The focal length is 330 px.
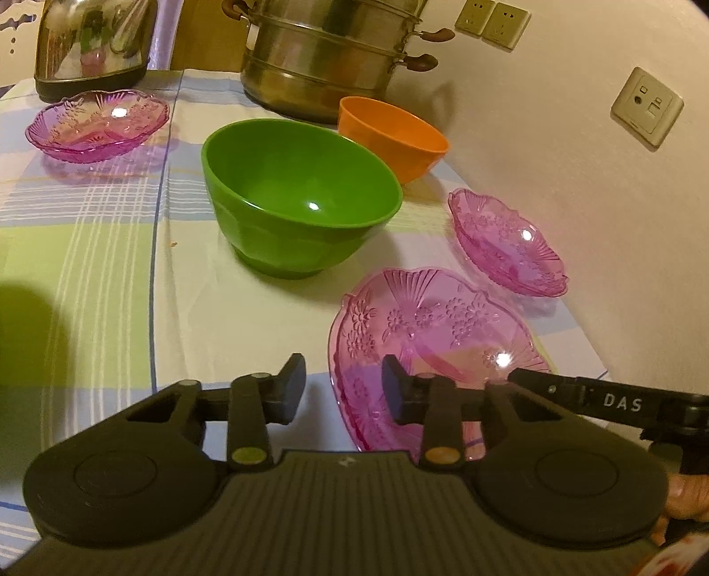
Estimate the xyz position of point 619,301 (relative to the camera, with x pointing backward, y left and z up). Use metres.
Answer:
(-0.319, -0.355, -0.027)

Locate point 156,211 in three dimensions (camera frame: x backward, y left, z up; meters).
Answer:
(-0.256, 0.168, 0.062)

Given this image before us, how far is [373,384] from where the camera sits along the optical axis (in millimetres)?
212

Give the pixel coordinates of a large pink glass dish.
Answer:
[443, 337]

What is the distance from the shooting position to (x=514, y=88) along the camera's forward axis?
42.9 cm

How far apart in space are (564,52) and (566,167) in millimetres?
194

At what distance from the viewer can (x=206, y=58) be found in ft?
1.738

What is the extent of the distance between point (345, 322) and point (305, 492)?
150 mm

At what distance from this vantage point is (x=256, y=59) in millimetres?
422

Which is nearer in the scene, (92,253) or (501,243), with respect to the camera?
(92,253)

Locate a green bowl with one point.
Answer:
[301,194]

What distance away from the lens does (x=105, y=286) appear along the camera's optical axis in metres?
0.191

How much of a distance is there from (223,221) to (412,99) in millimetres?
627

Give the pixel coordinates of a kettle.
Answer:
(93, 44)

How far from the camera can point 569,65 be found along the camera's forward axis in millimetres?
329

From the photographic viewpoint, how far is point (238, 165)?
0.250m

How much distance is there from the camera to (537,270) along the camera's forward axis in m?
0.386

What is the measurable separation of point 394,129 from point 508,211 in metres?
0.204

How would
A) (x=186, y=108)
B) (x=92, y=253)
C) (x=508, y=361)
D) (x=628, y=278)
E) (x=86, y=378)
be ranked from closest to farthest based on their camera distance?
(x=86, y=378)
(x=92, y=253)
(x=508, y=361)
(x=628, y=278)
(x=186, y=108)

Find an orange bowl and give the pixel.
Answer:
[390, 133]

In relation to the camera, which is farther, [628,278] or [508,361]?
[628,278]

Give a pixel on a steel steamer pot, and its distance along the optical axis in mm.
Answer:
[328,58], 406 mm
